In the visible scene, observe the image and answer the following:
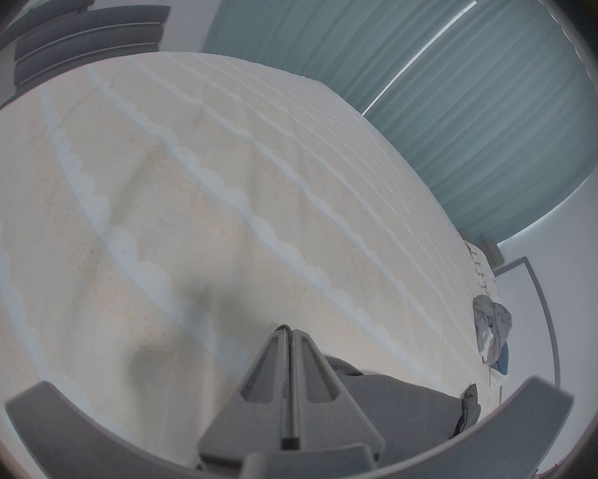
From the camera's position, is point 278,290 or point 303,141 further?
point 303,141

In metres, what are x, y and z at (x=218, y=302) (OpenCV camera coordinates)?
(-0.044, 0.035, 0.089)

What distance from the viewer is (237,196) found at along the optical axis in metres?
0.130

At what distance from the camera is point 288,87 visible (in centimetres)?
38.9

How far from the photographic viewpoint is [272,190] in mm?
155

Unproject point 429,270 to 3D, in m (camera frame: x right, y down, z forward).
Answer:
(0.249, 0.058, 0.292)

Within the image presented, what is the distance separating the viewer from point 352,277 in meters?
0.161

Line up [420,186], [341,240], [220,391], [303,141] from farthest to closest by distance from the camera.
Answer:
[420,186], [303,141], [341,240], [220,391]

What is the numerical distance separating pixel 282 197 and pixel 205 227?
76mm

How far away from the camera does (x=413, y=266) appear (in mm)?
253

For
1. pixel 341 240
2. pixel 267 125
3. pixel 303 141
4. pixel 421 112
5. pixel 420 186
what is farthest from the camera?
pixel 421 112

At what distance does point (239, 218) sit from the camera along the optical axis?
12.3 centimetres

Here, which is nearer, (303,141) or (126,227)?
(126,227)

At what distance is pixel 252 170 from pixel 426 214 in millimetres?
560

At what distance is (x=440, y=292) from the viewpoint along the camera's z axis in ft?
0.934

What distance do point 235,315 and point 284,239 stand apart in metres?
0.067

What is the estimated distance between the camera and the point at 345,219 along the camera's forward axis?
0.199m

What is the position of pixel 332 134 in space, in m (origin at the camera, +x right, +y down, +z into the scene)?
(0.071, -0.217, 0.334)

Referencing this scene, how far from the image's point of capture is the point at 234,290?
98 millimetres

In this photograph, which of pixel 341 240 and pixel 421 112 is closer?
pixel 341 240

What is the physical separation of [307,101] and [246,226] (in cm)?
45.2

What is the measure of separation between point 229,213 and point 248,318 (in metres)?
0.072

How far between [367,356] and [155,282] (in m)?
0.163
